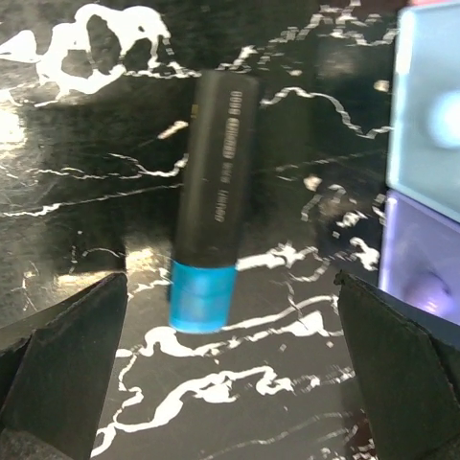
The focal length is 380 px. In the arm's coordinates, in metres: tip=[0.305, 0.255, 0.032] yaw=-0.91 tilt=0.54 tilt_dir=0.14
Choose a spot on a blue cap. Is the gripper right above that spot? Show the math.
Blue cap: at (201, 291)
Where the gripper would land: (225, 275)
Gap right in the picture ~ -0.010 m
Gap up in the picture ~ -0.006 m
Picture right, in the arm's axes = (cos(yaw), sin(yaw)) = (cos(-0.91), sin(-0.91)) = (0.614, -0.790)
Picture up, in the arm's axes = (-sin(yaw), cos(yaw)) = (0.790, 0.614)
Move = gap right * picture right + gap up * picture up = -0.010 * (0.614, -0.790) + (-0.006) * (0.790, 0.614) = (-0.011, 0.004) m
New position = tip + move = (0.305, 0.255) + (-0.011, 0.004) = (0.294, 0.259) m
Distance to move = sqrt((-0.011)**2 + 0.004**2) = 0.012 m
Lined up (within 0.02 m)? 0.012 < 0.02, so yes
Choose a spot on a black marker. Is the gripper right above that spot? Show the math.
Black marker: at (218, 172)
Where the gripper would land: (225, 275)
Gap right in the picture ~ -0.002 m
Gap up in the picture ~ 0.043 m
Picture right, in the arm's axes = (cos(yaw), sin(yaw)) = (cos(-0.91), sin(-0.91)) = (0.614, -0.790)
Picture up, in the arm's axes = (-sin(yaw), cos(yaw)) = (0.790, 0.614)
Move = gap right * picture right + gap up * picture up = -0.002 * (0.614, -0.790) + 0.043 * (0.790, 0.614) = (0.033, 0.028) m
New position = tip + move = (0.305, 0.255) + (0.033, 0.028) = (0.338, 0.283) m
Distance to move = sqrt(0.033**2 + 0.028**2) = 0.043 m
Lined up (within 0.02 m)? 0.043 >= 0.02, so no
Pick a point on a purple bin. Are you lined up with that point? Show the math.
Purple bin: at (439, 267)
Where the gripper would land: (225, 275)
Gap right in the picture ~ 0.088 m
Gap up in the picture ~ 0.000 m
Picture right, in the arm's axes = (cos(yaw), sin(yaw)) = (cos(-0.91), sin(-0.91)) = (0.614, -0.790)
Picture up, in the arm's axes = (-sin(yaw), cos(yaw)) = (0.790, 0.614)
Move = gap right * picture right + gap up * picture up = 0.088 * (0.614, -0.790) + 0.000 * (0.790, 0.614) = (0.054, -0.070) m
New position = tip + move = (0.305, 0.255) + (0.054, -0.070) = (0.359, 0.185) m
Distance to move = sqrt(0.054**2 + (-0.070)**2) = 0.088 m
Lined up (within 0.02 m)? 0.088 >= 0.02, so no
